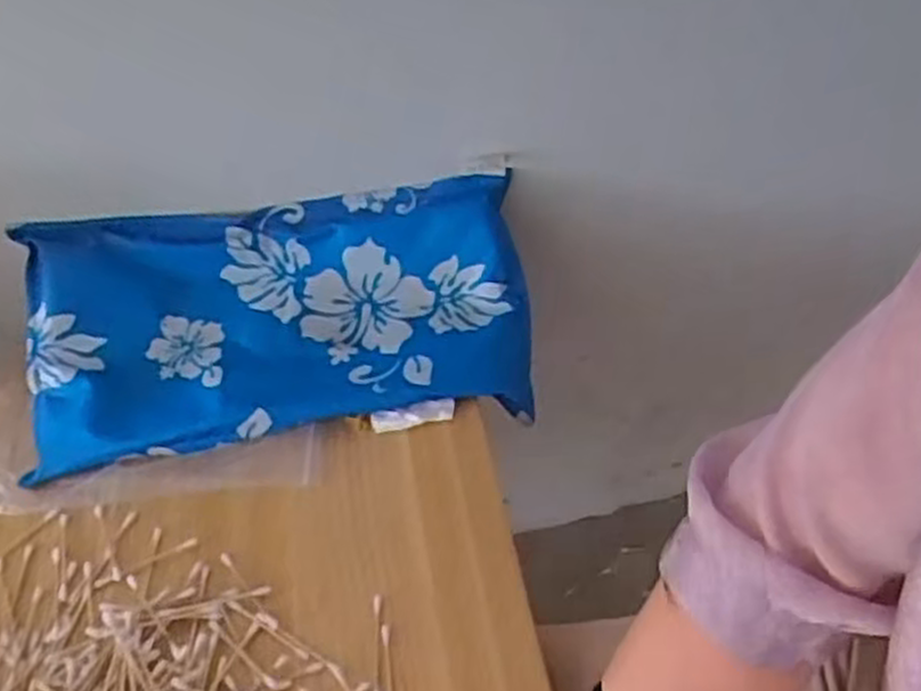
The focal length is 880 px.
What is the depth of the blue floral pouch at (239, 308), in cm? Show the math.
Edge pixels: (26, 354), (530, 298)
Physical size: about 37.6 cm
Size in the image = sqrt((530 - 26)^2 + (354 - 298)^2) = 507 px
Distance from the camera = focal length * physical size / size in the image = 880 * 37.6 / 507 = 65.3 cm
